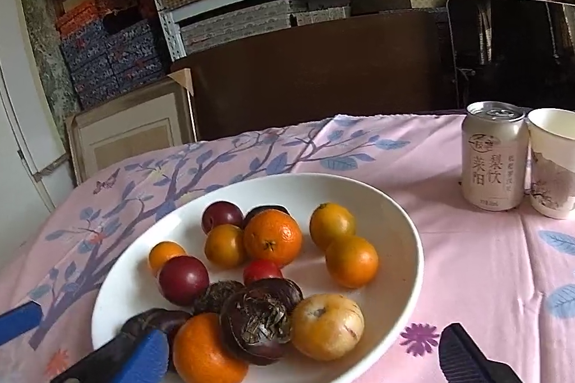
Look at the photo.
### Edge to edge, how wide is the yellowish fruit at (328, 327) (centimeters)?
4 cm.

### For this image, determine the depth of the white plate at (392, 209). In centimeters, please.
26 cm.

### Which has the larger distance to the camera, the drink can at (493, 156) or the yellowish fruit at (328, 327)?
The drink can.

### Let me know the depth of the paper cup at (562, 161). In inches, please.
9 in.

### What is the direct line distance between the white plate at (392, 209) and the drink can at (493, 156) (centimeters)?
10 cm.

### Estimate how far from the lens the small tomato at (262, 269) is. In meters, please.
0.24 m.

